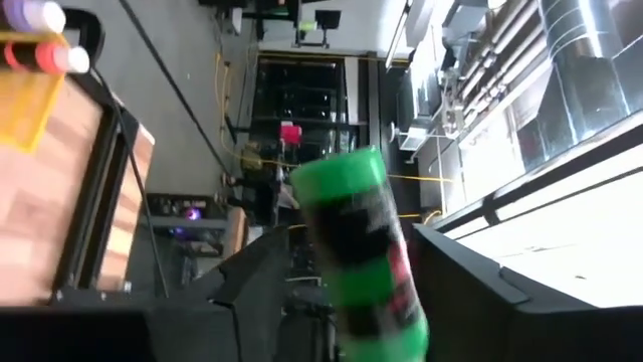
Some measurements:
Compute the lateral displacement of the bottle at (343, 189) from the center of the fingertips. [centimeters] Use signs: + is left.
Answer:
0.4
